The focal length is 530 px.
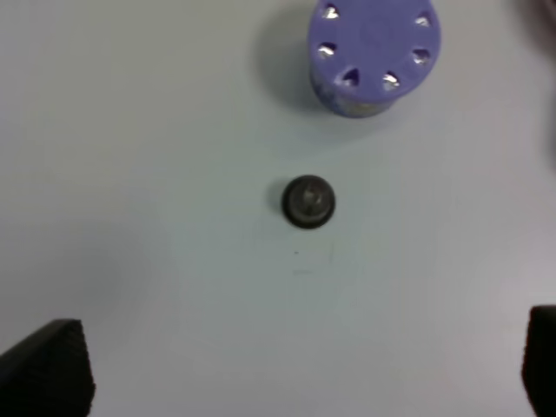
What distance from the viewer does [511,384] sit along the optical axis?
1.061ft

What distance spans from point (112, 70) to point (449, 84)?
226 millimetres

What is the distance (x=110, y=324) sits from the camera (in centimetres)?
32.4

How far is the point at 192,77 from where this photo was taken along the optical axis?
0.355 meters

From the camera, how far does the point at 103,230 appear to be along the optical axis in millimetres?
335

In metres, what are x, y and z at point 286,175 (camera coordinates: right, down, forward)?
(0.006, -0.019, 0.345)

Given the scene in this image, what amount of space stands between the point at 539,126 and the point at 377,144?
0.358 feet

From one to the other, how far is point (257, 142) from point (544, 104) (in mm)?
193

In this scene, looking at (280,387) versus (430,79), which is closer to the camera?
(280,387)

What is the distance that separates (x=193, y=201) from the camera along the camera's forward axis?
0.340 metres

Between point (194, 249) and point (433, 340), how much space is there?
0.520ft

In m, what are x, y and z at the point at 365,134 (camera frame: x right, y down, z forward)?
(0.059, -0.047, 0.350)

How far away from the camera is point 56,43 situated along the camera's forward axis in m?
0.357

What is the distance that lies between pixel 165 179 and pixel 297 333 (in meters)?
0.129

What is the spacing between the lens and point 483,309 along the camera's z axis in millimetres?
331

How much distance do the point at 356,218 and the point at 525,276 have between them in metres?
0.111

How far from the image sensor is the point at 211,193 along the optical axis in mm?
341

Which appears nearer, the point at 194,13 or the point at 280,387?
the point at 280,387

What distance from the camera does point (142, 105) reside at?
1.150ft

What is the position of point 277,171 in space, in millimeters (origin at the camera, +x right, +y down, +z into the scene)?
(0, -22, 345)
